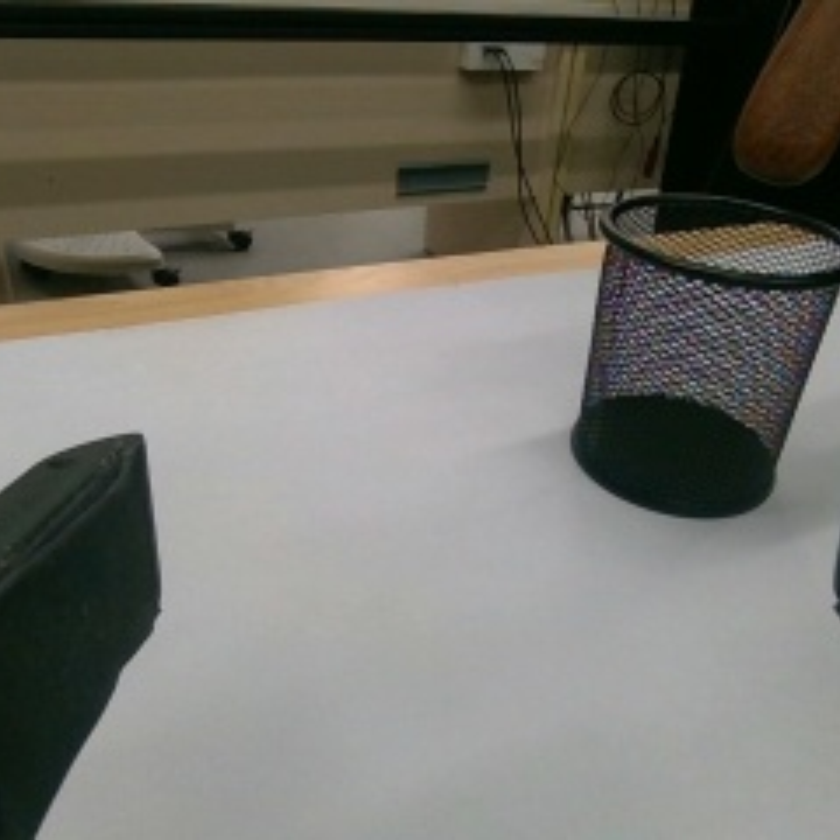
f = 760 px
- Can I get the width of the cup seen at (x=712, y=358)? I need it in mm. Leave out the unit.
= 76
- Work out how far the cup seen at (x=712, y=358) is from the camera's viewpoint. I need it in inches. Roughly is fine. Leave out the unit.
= 10
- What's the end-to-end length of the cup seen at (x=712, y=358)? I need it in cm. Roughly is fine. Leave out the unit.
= 12
